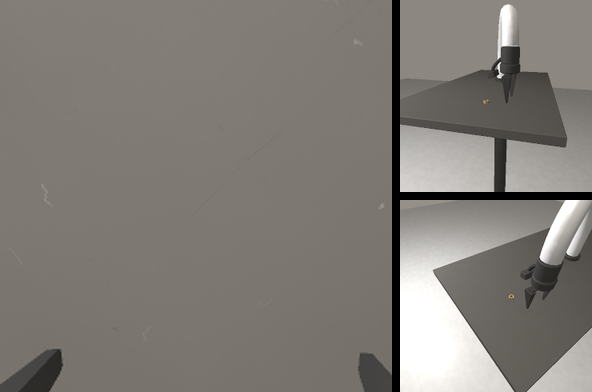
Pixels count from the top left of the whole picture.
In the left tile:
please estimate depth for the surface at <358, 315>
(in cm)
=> 9.9
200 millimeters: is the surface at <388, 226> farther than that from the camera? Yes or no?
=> No
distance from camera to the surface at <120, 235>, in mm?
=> 100
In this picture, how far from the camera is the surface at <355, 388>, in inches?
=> 4.1
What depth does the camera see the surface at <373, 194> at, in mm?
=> 90
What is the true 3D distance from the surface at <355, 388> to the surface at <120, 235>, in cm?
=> 7.9
